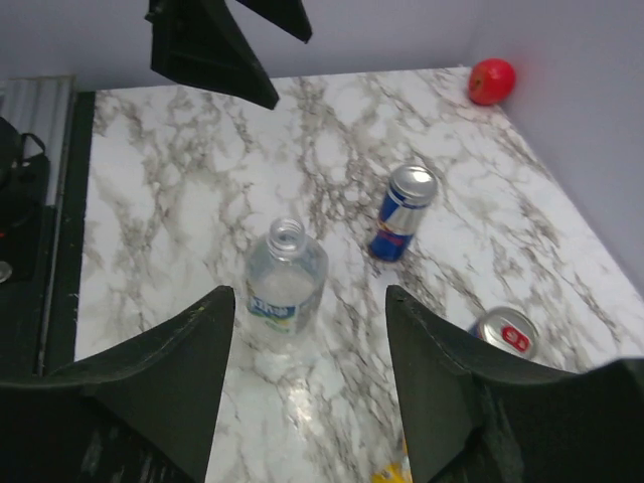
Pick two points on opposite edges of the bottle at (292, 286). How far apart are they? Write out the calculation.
Physical size ≈ 6.5 cm
Edges: (246, 275), (321, 293)
Size in pixels = √((321 - 246)² + (293 - 275)²) = 77 px
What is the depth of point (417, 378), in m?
0.096
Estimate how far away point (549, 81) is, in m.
0.633
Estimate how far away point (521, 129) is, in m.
0.707
